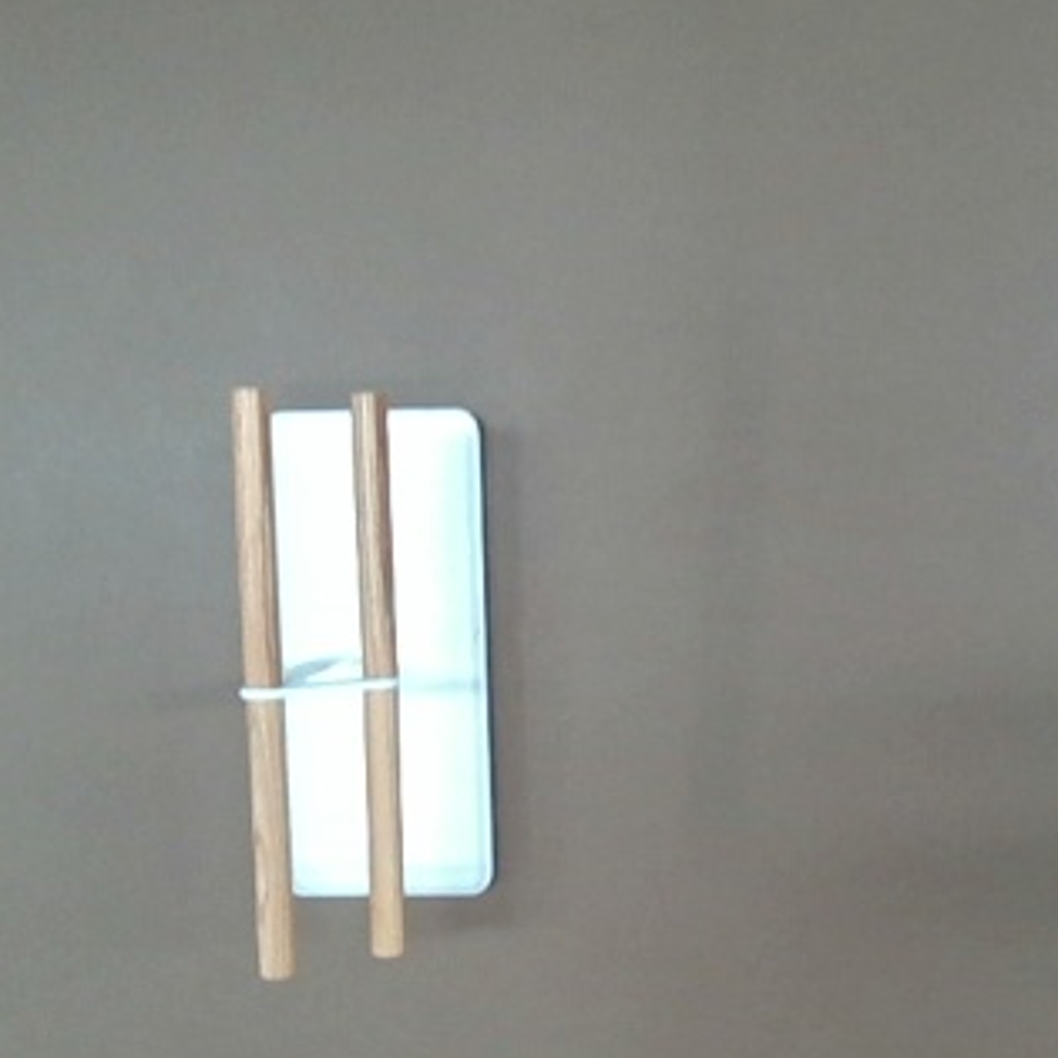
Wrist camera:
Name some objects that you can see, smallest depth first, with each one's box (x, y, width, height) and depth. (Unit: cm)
- wooden stick: [232, 386, 64, 595]; 51.3 cm
- wooden stick: [353, 393, 50, 564]; 53.6 cm
- white rectangular box: [272, 410, 222, 487]; 62.7 cm

